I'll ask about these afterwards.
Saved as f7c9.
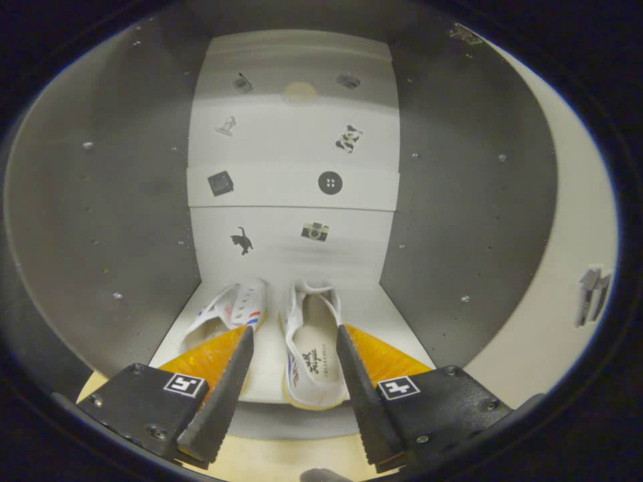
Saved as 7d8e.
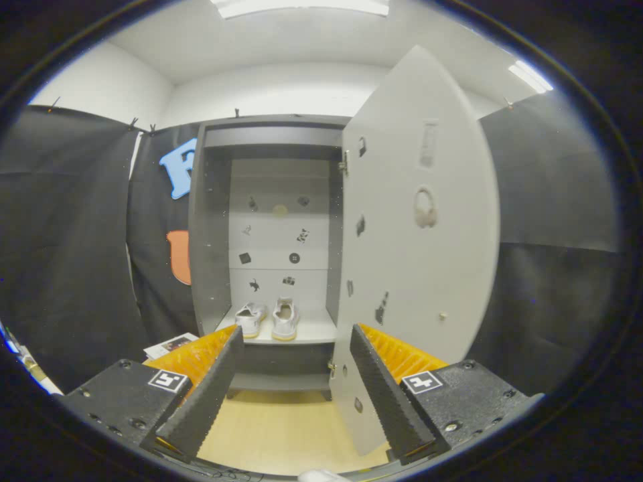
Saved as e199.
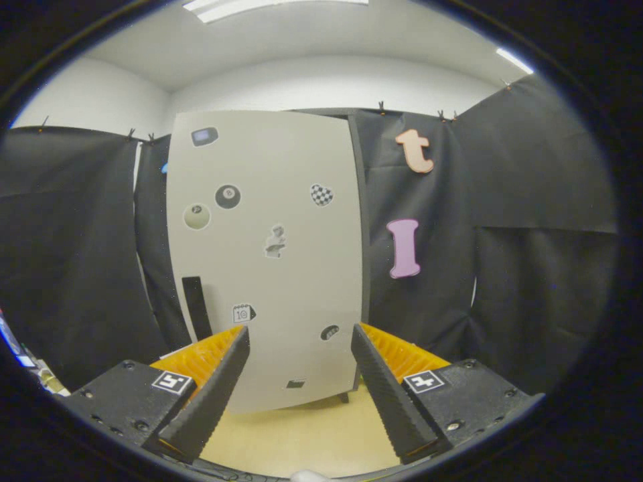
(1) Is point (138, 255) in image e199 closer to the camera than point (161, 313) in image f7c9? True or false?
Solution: false
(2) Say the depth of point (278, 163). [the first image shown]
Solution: 30.8 centimetres
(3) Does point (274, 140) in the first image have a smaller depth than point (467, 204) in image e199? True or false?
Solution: true
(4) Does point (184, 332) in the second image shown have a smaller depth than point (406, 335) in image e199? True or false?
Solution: true
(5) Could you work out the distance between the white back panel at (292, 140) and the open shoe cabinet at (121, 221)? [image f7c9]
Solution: 26.4 centimetres
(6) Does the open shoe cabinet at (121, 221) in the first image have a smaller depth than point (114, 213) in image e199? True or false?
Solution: true
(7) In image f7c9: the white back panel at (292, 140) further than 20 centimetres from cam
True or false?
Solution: true
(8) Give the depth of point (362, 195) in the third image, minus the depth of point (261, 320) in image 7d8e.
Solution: -18.4 centimetres
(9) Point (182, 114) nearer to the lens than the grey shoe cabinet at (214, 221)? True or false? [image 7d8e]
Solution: false
